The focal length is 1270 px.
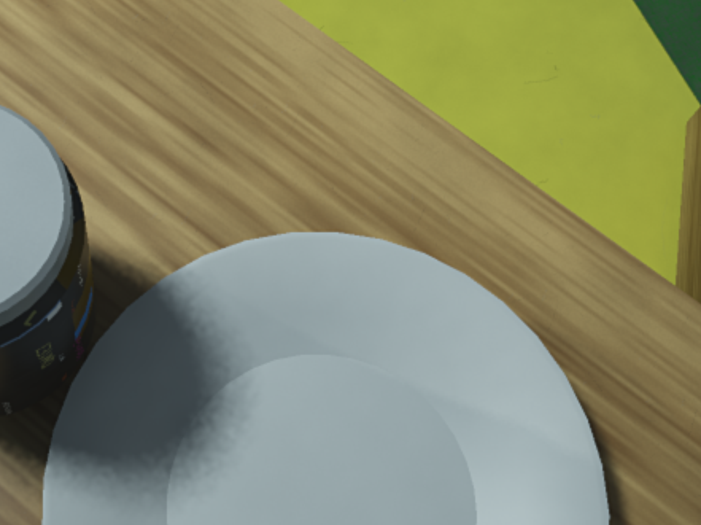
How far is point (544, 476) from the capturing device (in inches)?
17.98

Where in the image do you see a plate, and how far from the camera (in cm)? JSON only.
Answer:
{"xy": [323, 470], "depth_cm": 45.6}

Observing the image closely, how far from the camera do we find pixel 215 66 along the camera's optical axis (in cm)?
50.9

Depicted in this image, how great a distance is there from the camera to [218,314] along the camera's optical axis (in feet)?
1.509

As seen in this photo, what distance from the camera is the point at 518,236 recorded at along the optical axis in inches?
19.78

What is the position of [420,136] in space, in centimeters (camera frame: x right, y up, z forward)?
(2.8, 5.1, 51.1)

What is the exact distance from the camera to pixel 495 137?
2.498 ft

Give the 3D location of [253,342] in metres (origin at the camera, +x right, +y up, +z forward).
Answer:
(-0.035, -0.029, 0.465)

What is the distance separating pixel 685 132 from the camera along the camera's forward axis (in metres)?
0.776

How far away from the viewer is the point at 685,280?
725mm

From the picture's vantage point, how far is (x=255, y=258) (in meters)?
0.463
